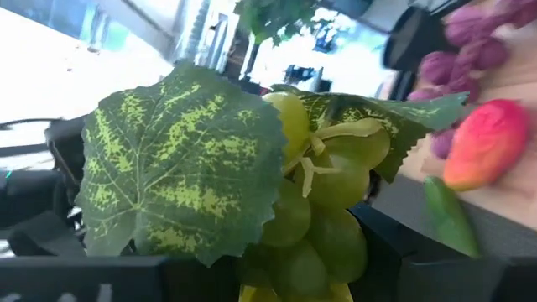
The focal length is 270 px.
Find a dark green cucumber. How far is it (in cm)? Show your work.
Position in the image: (456, 235)
Endpoints: (434, 224), (463, 212)
Size in pixels = sqrt((463 - 434)^2 + (224 - 212)^2) = 31 px
Physical size ≈ 3.8 cm
Depth = focal length * physical size / size in pixels = 270 * 3.8 / 31 = 33.1 cm
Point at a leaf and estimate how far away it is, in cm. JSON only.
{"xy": [185, 141], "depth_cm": 6.1}
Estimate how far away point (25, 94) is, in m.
2.537
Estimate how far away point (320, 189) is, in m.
0.079
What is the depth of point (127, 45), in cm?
322.4
